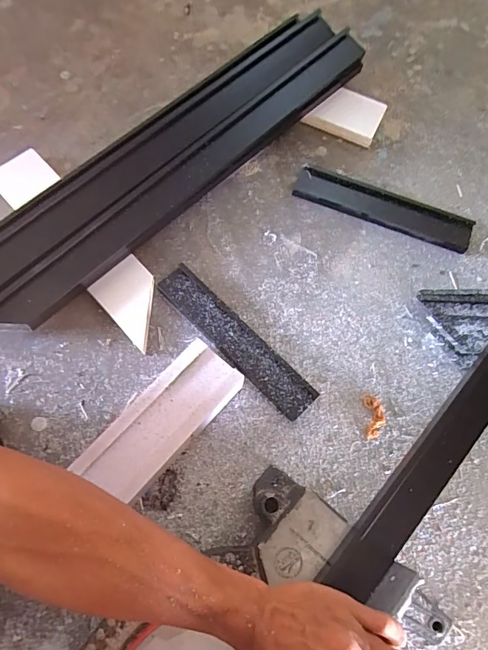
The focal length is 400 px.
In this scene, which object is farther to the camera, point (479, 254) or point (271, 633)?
point (479, 254)

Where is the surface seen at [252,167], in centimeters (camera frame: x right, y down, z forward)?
(1.1, -22.3, 62.3)

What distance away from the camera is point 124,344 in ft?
1.689

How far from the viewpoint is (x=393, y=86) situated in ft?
2.266

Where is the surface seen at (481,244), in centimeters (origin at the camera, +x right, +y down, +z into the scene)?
(33.8, -11.0, 60.1)

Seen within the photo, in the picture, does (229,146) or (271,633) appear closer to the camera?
(271,633)

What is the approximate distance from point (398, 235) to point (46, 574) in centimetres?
57.4

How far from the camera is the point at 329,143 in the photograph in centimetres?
64.6

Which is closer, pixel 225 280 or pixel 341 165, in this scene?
pixel 225 280

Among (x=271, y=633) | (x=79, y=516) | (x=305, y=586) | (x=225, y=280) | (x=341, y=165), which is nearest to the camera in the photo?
(x=79, y=516)

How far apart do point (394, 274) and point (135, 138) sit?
38.9 centimetres

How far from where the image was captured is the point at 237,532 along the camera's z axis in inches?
17.08

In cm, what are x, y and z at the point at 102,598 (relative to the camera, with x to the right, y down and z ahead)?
(-9.7, 18.8, 25.3)

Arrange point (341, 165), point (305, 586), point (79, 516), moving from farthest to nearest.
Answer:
point (341, 165) > point (305, 586) > point (79, 516)

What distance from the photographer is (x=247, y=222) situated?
593mm

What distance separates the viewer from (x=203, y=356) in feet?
1.562

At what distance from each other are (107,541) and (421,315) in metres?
0.473

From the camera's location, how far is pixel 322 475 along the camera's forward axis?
1.528 ft

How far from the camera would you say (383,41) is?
0.719m

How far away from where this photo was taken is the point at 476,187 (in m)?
0.639

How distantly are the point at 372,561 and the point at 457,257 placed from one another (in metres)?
0.430

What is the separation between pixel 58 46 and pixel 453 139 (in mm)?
613

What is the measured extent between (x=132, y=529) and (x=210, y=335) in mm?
279
